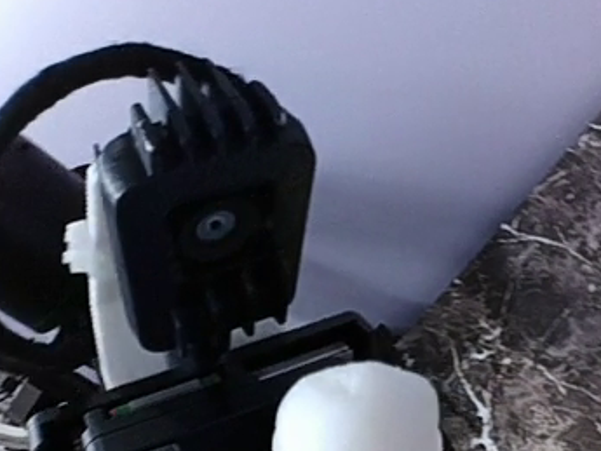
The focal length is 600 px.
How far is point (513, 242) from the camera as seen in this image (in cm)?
62.4

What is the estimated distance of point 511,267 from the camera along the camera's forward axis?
60.1cm

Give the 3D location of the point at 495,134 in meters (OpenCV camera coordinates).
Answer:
(0.227, -0.109, 0.671)

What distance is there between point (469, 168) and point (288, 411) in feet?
2.129

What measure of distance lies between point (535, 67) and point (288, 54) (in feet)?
0.954

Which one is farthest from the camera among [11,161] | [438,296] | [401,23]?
[438,296]

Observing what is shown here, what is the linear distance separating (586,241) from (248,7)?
1.356 ft

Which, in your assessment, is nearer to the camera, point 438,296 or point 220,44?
point 220,44

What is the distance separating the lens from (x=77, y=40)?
58.1 centimetres

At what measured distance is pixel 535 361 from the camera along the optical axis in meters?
0.490

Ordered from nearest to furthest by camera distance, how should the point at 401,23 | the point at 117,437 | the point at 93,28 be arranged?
the point at 117,437, the point at 93,28, the point at 401,23

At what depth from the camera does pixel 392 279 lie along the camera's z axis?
27.91 inches

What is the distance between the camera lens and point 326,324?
0.561 ft

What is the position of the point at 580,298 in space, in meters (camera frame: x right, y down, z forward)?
(0.252, 0.063, 0.493)

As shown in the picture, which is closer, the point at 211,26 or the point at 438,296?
the point at 211,26

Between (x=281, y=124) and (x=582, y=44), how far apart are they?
2.256ft

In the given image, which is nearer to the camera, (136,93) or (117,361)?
(117,361)

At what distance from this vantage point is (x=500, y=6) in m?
0.629

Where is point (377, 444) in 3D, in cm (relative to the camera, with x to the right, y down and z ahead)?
(0.8, 2.4, 6.2)

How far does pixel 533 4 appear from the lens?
2.079ft

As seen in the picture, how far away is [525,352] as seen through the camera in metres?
0.509

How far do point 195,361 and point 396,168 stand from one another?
54.2 centimetres

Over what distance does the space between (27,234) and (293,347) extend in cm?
9.0
